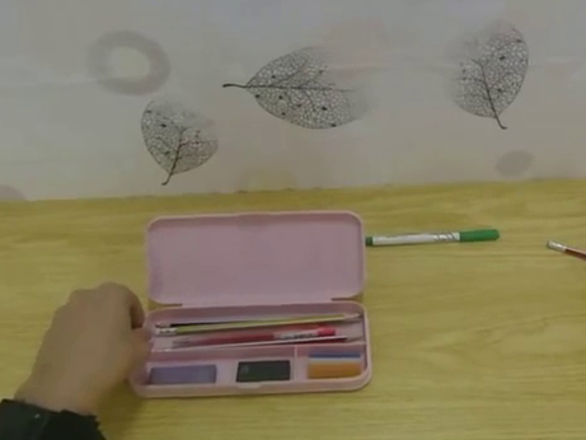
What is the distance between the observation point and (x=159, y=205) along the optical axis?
0.706 metres

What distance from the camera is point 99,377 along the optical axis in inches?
17.12

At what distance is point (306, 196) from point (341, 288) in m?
0.175

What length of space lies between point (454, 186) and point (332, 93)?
7.85 inches

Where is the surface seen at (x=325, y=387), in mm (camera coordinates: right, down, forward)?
(28, 155, 511)

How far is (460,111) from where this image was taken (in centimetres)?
60.3

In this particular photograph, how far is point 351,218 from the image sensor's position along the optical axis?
1.837 ft

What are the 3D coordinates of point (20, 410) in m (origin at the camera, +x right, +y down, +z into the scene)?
(-0.170, 0.133, 0.409)

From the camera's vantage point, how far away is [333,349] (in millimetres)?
530

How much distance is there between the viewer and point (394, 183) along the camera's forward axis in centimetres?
69.8

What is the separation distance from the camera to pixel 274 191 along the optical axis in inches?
27.97

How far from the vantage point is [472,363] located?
20.39 inches

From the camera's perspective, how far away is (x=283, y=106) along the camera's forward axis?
61.3 cm

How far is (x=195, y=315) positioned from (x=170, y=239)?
0.081m

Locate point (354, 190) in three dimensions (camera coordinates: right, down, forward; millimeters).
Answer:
(73, -38, 698)

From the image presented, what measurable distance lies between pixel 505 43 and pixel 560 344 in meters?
0.313
